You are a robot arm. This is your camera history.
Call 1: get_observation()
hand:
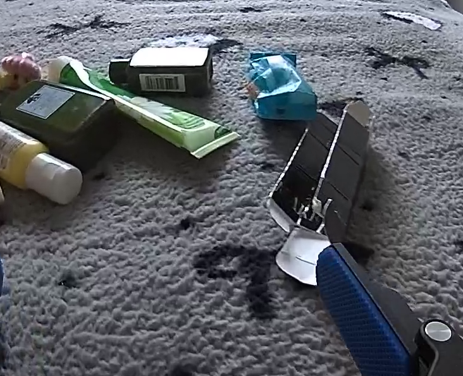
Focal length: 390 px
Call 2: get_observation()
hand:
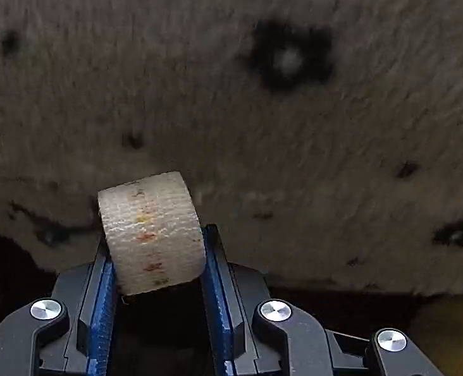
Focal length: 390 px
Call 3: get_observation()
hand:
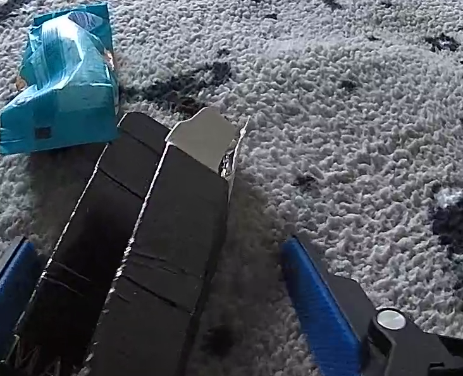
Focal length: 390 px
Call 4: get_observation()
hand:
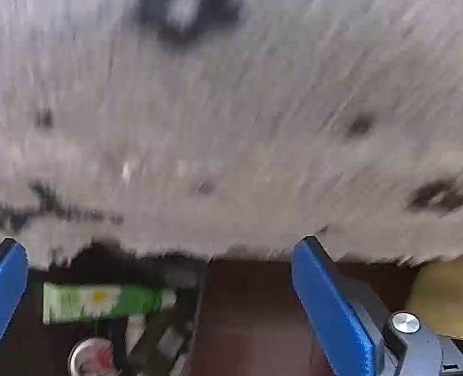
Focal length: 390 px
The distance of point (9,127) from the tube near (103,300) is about 36 cm.
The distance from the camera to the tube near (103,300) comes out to 44 cm.
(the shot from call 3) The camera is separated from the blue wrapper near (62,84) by 12 cm.
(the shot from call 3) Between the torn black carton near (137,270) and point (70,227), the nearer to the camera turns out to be the torn black carton near (137,270).
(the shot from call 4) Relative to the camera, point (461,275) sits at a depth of 33 cm.
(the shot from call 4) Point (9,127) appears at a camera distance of 13 cm.
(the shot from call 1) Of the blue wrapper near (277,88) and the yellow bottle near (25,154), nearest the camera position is the yellow bottle.
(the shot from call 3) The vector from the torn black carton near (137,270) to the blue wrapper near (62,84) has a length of 7 cm.
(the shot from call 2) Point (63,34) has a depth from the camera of 12 cm.
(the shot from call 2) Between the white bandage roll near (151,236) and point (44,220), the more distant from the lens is point (44,220).
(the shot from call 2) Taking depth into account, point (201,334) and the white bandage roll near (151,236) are 24 cm apart.
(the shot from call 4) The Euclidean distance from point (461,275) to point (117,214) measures 33 cm.
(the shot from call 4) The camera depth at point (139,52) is 10 cm.
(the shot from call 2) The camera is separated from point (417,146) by 13 cm.
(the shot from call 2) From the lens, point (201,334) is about 31 cm away.
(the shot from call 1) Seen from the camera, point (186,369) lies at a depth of 14 cm.
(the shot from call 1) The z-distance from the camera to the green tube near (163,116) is 24 cm.
